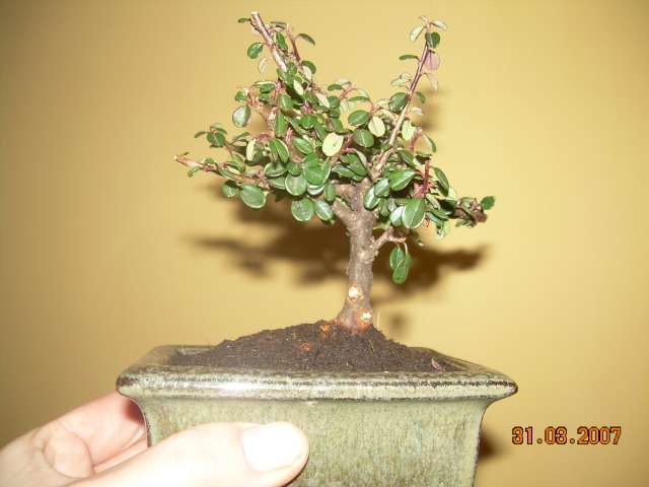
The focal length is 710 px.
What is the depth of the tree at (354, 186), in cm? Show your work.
Edge pixels: (251, 12), (467, 226)
True size ≈ 10.7 cm
Size in pixels = √((467 - 251)² + (226 - 12)²) = 304 px
Depth = focal length × true size / size in pixels = 710 × 10.7 / 304 = 25.0 cm
